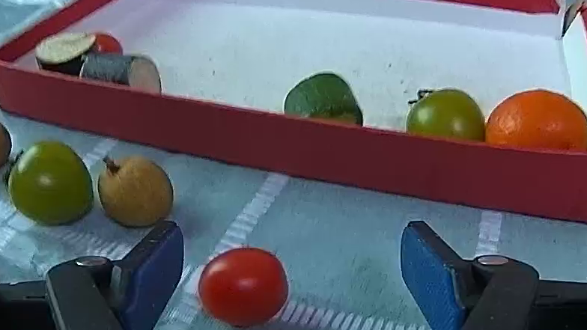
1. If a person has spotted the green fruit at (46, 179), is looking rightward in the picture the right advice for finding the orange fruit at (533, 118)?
Yes
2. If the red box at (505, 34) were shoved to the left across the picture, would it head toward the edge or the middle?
The middle
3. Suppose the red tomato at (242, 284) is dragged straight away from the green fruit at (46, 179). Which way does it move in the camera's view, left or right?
Right
